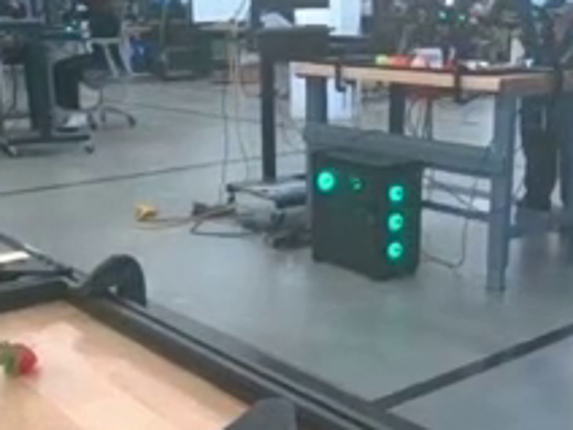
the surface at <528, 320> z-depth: 277 cm.
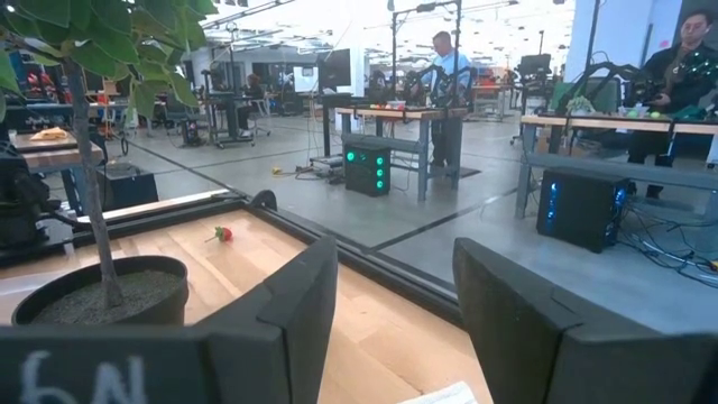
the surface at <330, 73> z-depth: 369 cm.
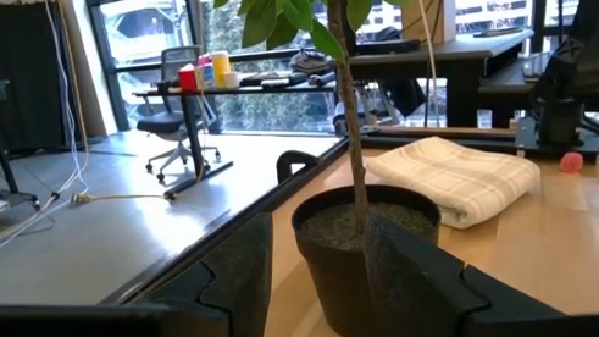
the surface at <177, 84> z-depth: 282 cm.
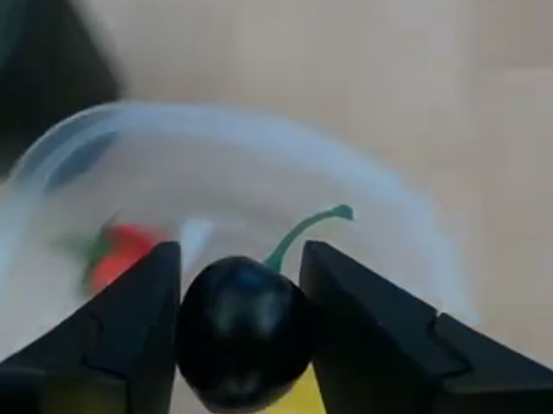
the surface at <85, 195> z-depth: 25 cm.
